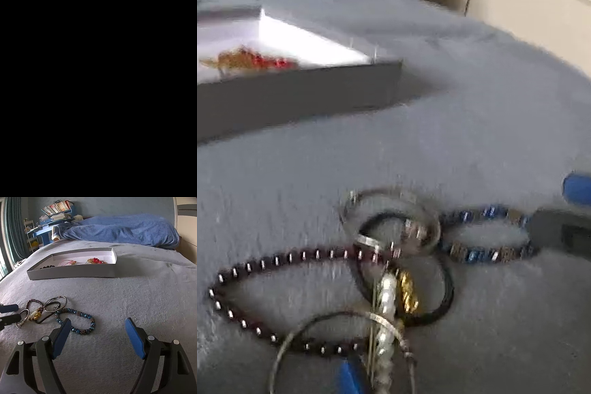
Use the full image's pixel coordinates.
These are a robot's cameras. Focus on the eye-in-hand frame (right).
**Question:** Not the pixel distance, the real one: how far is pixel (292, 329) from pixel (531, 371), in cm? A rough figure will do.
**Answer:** 9 cm

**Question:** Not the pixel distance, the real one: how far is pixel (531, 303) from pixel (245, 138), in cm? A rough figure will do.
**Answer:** 17 cm

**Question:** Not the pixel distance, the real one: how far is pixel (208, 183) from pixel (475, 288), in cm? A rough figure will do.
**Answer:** 13 cm

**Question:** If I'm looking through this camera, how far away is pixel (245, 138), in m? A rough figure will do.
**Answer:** 0.23 m

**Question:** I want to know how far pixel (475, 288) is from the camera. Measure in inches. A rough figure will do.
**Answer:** 7 in

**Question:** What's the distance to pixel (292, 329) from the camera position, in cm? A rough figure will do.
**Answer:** 13 cm

